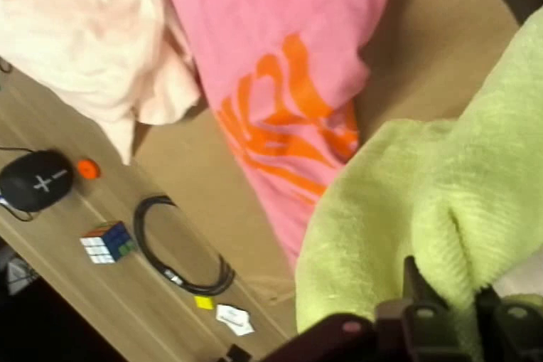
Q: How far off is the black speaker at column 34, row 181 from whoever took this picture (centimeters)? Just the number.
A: 90.2
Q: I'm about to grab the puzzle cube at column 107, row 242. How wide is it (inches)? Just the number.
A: 3.4
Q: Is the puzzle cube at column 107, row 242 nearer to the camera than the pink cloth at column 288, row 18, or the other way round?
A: pink cloth
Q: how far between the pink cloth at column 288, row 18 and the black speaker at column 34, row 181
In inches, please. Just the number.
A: 29.7
